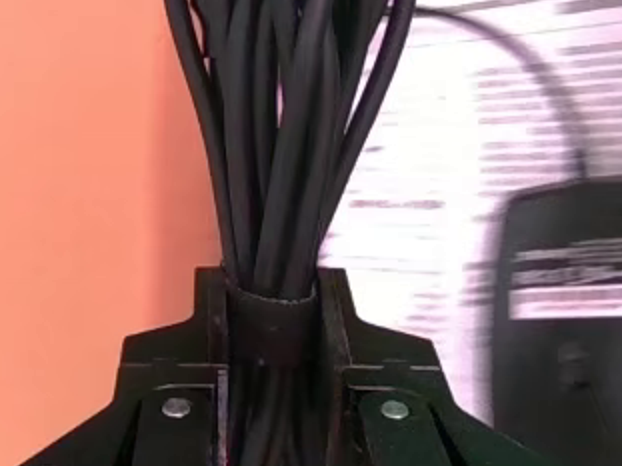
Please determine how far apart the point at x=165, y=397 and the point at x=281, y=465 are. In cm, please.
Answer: around 4.2 cm
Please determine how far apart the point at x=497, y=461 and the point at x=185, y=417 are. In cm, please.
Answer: around 4.2 cm
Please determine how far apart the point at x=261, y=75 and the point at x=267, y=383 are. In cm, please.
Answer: around 5.3 cm
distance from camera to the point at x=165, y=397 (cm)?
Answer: around 12.3 cm
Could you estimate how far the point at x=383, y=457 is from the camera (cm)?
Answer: around 11.1 cm
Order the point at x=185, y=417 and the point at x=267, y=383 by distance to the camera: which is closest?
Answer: the point at x=185, y=417
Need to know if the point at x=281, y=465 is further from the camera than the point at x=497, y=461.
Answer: yes
